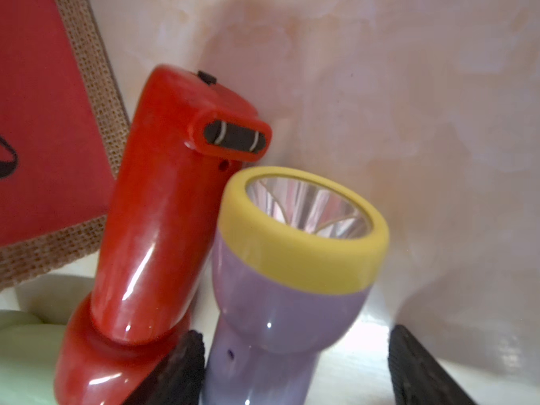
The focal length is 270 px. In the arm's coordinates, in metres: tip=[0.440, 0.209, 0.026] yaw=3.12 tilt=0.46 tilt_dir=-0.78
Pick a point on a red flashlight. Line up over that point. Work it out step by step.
Red flashlight: at (155, 210)
Going straight down, the gripper lands at: (298, 345)
Error right in the picture: about -0.039 m
Error up in the picture: about 0.047 m
Picture right, in the arm's axes = (cos(yaw), sin(yaw)) = (cos(3.12), sin(3.12)) = (-1.000, 0.022)
Picture up, in the arm's axes = (-sin(yaw), cos(yaw)) = (-0.022, -1.000)
Move = error right * picture right + error up * picture up = -0.039 * (-1.000, 0.022) + 0.047 * (-0.022, -1.000) = (0.038, -0.048) m
Goal = tip + move = (0.440, 0.209) + (0.038, -0.048) = (0.478, 0.161) m
Length of the move = sqrt(0.038^2 + (-0.048)^2) = 0.061 m
Already lined up (within 0.02 m)? 0.061 >= 0.02, so no
